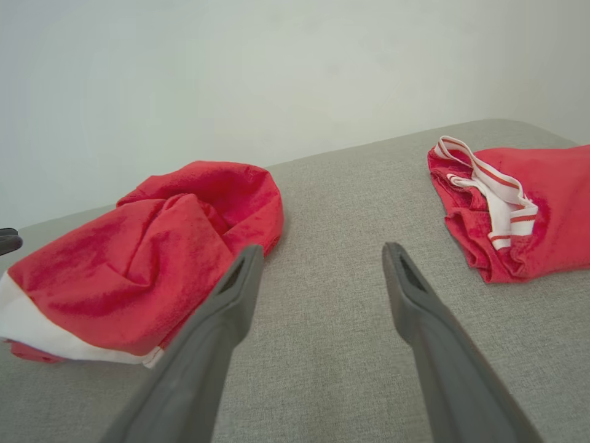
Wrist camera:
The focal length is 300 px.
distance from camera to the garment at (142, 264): 20.9 centimeters
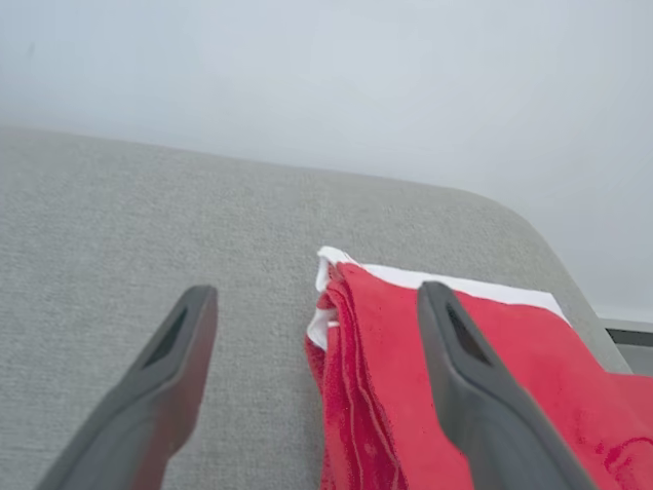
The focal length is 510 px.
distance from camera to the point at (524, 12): 50.4 centimeters
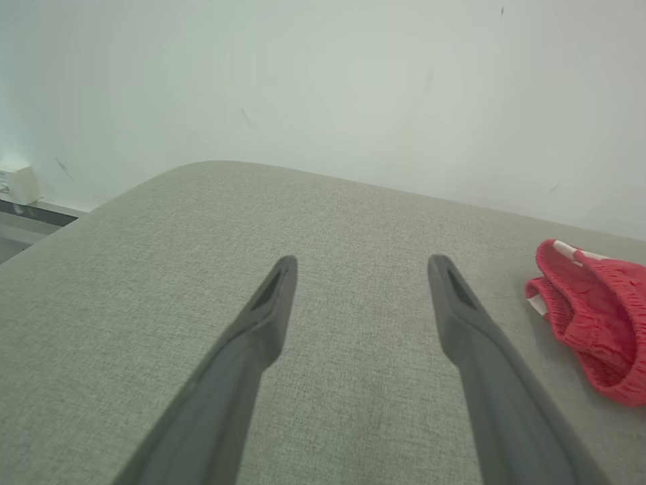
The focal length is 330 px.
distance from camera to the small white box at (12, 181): 81.0 centimeters
